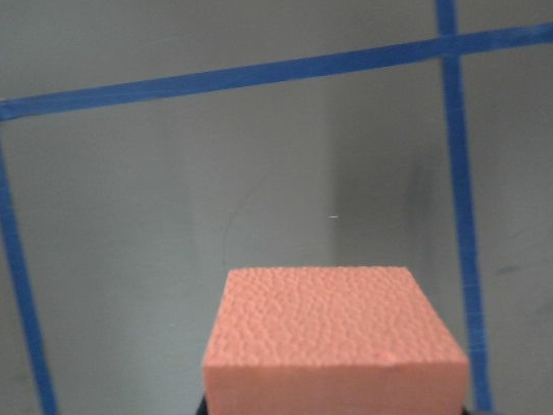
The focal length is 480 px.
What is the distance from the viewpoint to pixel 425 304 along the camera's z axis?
132 millimetres

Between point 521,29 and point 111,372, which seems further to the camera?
point 111,372

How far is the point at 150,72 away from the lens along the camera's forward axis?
0.811ft

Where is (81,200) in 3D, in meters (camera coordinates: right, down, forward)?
(-0.104, -0.004, 0.258)

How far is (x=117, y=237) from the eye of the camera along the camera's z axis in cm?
25.9

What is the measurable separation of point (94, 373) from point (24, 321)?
1.91 inches

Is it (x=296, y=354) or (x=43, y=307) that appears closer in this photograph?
(x=296, y=354)

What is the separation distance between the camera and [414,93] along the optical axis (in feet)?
0.79

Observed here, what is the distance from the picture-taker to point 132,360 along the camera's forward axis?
268 millimetres

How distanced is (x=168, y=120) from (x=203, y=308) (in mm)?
103

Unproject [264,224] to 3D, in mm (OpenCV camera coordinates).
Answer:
(-6, 9, 254)

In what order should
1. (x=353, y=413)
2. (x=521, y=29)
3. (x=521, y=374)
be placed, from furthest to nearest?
1. (x=521, y=374)
2. (x=521, y=29)
3. (x=353, y=413)

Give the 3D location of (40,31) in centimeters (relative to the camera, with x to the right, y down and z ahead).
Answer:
(-12.1, -9.0, 24.8)

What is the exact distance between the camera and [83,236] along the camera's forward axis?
0.854ft

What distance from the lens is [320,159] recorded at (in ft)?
0.81

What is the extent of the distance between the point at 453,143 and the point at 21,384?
0.897 ft

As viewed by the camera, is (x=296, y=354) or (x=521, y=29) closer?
(x=296, y=354)

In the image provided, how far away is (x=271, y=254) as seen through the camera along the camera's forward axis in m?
0.26

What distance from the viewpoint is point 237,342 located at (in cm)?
11.5

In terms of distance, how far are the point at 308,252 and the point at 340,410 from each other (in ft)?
0.49

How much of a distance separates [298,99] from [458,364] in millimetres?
168

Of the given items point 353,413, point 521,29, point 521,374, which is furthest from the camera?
point 521,374

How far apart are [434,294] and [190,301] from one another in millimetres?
132
